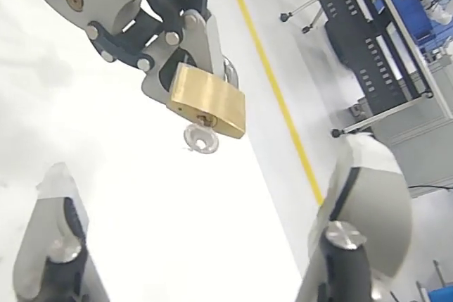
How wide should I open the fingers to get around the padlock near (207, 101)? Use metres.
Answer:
Just about 0.031 metres.
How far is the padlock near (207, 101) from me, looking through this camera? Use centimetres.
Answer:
Approximately 19.2 centimetres.
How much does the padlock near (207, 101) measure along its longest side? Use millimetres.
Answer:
47 millimetres, roughly.
